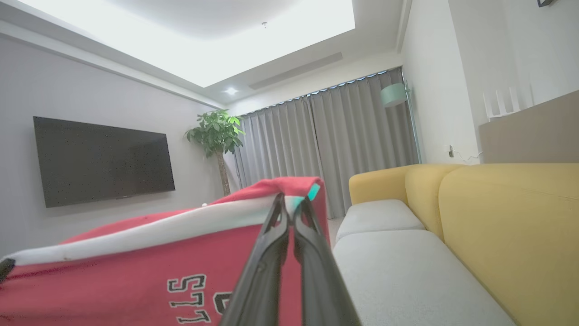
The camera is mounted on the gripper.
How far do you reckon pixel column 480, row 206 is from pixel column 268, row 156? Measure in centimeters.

They're about 338.7 cm apart.

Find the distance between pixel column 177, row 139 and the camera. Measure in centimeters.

The depth is 301.8 cm.

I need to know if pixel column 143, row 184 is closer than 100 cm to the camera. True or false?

False

